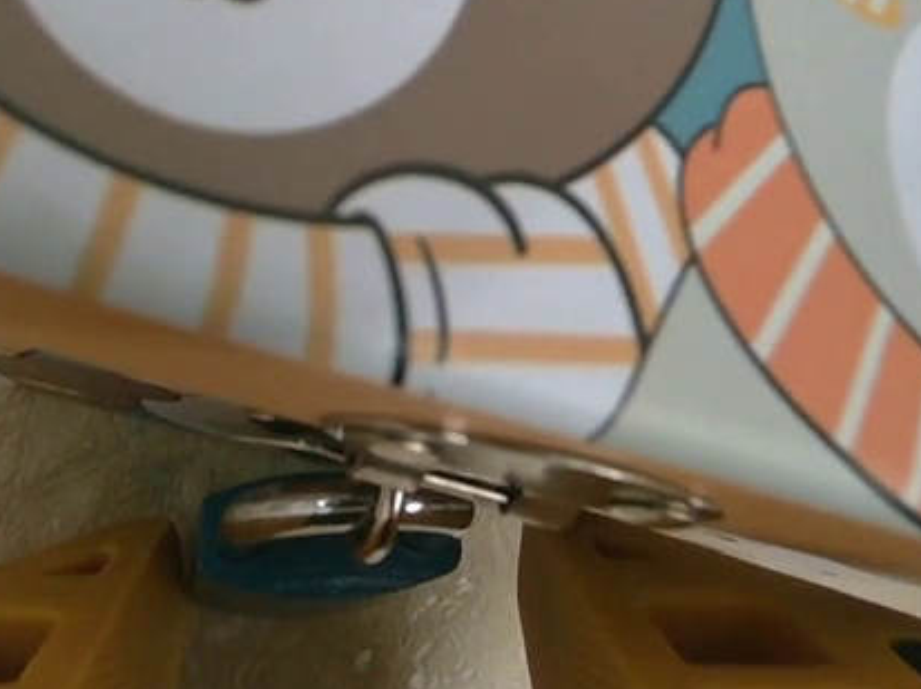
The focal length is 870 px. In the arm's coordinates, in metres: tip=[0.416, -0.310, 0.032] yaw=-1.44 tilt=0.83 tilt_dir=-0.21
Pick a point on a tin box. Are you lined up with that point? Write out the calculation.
Tin box: at (302, 36)
Spot straight below the gripper: (344, 547)
Gap right in the image ≈ -0.024 m
Gap up in the image ≈ 0.025 m
Image right, in the arm's axes = (cos(yaw), sin(yaw)) = (cos(-1.44), sin(-1.44)) = (0.130, -0.991)
Image up, in the arm's axes = (-sin(yaw), cos(yaw)) = (0.991, 0.130)
Move = gap right × image right + gap up × image up = -0.024 × (0.130, -0.991) + 0.025 × (0.991, 0.130) = (0.022, 0.027) m
Target = tip + move = (0.416, -0.310) + (0.022, 0.027) = (0.438, -0.283) m
Length of the move = √(0.022² + 0.027²) = 0.035 m
Lined up (within 0.02 m)? 0.035 ≥ 0.02, so no
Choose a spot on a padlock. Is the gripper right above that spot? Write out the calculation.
Padlock: at (284, 567)
Spot straight below the gripper: (344, 547)
Gap right in the image ≈ -0.008 m
Gap up in the image ≈ -0.002 m
Image right, in the arm's axes = (cos(yaw), sin(yaw)) = (cos(-1.44), sin(-1.44)) = (0.130, -0.991)
Image up, in the arm's axes = (-sin(yaw), cos(yaw)) = (0.991, 0.130)
Move = gap right × image right + gap up × image up = -0.008 × (0.130, -0.991) + (-0.002) × (0.991, 0.130) = (-0.003, 0.008) m
Target = tip + move = (0.416, -0.310) + (-0.003, 0.008) = (0.413, -0.302) m
Length of the move = √((-0.003)² + 0.008²) = 0.009 m
Lined up (within 0.02 m)? 0.009 < 0.02, so yes
